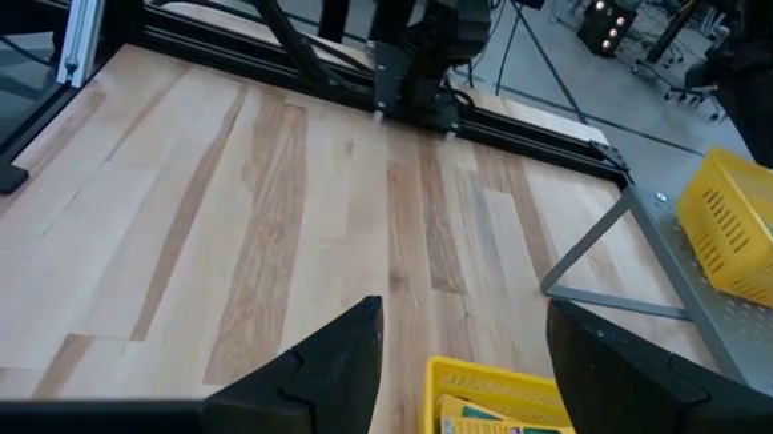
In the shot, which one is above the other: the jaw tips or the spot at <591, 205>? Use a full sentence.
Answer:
In the shot, the spot at <591, 205> is above the jaw tips.
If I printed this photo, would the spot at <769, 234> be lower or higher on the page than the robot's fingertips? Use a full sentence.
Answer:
In the photo, the spot at <769, 234> appears higher than the robot's fingertips.
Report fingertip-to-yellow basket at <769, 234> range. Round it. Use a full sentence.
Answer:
From the fingertips, the distance to the yellow basket at <769, 234> comes to 10 in.
